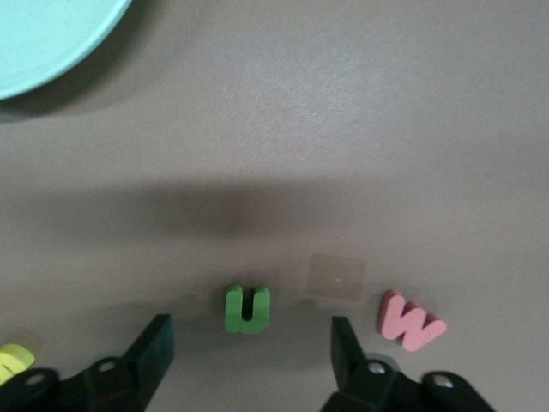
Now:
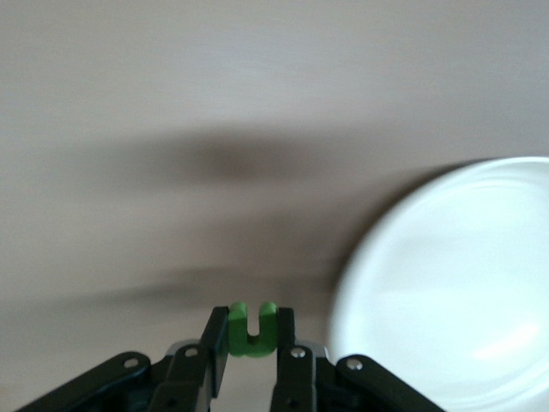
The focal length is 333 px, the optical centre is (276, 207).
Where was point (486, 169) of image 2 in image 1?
out of view
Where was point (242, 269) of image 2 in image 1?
out of view
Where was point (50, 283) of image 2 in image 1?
[450, 123]
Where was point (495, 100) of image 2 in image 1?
out of view
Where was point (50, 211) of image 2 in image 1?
[471, 30]
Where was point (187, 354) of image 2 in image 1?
on the gripper
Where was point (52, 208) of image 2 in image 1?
[476, 26]
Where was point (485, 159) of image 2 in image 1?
out of view
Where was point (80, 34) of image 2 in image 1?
out of view
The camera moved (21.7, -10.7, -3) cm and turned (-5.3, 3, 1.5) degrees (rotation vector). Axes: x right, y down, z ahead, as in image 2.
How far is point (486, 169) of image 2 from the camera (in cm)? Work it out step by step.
Match in image 1: out of view, so can't triangulate
Depth ≈ 18.2 cm
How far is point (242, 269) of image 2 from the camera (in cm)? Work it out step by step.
Match in image 1: out of view, so can't triangulate
Depth ≈ 20.5 cm
